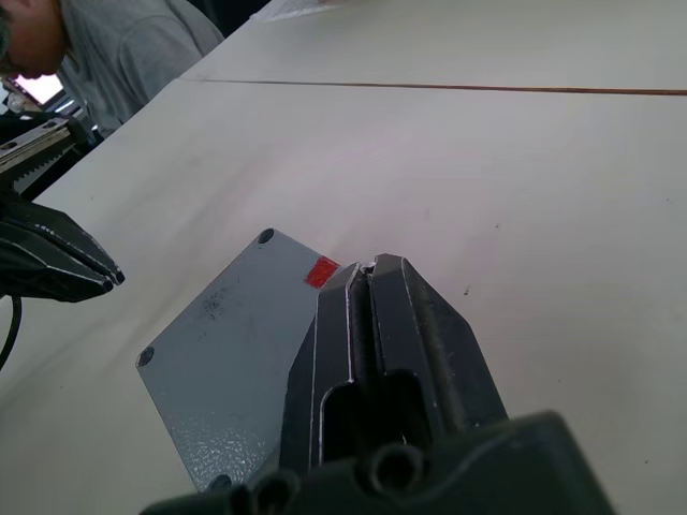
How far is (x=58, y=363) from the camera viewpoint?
248 mm

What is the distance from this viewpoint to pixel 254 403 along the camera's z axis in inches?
4.17

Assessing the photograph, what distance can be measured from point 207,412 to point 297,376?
5.0 centimetres

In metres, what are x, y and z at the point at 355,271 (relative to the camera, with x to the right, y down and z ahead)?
(0.002, 0.004, 0.092)

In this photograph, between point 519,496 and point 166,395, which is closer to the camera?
point 519,496

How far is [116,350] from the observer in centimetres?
23.6

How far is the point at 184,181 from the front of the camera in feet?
1.134

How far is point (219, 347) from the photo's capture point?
4.87 inches

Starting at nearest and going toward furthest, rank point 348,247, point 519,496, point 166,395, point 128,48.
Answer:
point 519,496 < point 166,395 < point 348,247 < point 128,48

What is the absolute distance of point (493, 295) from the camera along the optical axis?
15.4 cm

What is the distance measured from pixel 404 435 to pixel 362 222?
140 mm

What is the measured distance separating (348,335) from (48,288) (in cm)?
15.0

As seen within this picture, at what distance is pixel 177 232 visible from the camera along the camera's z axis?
0.981 feet

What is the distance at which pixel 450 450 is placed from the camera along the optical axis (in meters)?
0.055

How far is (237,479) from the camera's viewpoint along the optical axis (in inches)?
3.61

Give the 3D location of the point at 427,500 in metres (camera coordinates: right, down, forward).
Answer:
(0.010, 0.030, 0.050)

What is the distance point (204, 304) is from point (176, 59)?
787 mm

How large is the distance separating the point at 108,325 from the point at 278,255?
0.176 meters

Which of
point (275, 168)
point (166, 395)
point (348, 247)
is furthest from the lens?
point (275, 168)

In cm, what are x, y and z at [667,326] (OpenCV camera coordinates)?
(10.1, 2.4, 13.1)

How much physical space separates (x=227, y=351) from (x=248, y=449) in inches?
1.26

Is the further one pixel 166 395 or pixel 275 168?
pixel 275 168

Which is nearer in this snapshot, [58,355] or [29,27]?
[58,355]
